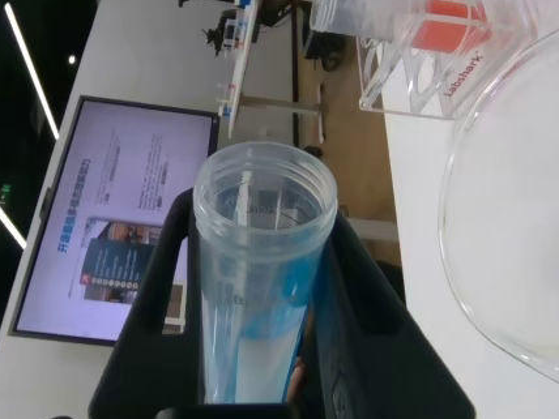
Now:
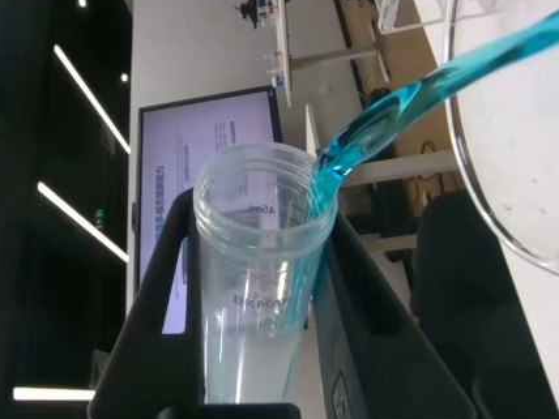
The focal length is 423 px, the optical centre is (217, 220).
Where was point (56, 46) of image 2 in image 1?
[8, 4]
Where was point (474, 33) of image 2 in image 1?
[429, 130]
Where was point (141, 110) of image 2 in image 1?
[82, 98]
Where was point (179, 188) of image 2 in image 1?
[101, 186]
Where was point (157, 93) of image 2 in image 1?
[103, 86]
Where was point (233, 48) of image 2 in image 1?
[189, 68]
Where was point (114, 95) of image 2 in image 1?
[56, 74]
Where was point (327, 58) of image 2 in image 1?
[273, 104]
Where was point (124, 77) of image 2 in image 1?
[72, 59]
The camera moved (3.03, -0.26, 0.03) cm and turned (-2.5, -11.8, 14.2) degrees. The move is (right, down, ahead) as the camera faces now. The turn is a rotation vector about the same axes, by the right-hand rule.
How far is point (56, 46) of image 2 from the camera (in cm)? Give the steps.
Match in image 1: (8, 4)
Lens distortion: small
With the camera's turn undone = (8, 4) rotated by (2.5, 11.8, -14.2) degrees = (60, 44)
Disparity in x = 60 - 56 = 4 px, too small to triangulate
Depth by eye ~ 495.5 cm
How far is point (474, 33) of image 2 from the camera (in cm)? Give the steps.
Match in image 1: (429, 130)
Lens distortion: small
With the camera's turn undone = (429, 130) rotated by (2.5, 11.8, -14.2) degrees = (518, 28)
Disparity in x = 518 - 474 = 44 px
Pixels from centre = 518 - 217 = 301 px
Depth = (focal length * move right - pixels from centre * move ahead) / disparity = (423 * 3.03 - 301 * 0.03) / 44 = (1281.69 - 9.03) / 44 = 1272.66 / 44 = 28.9 cm
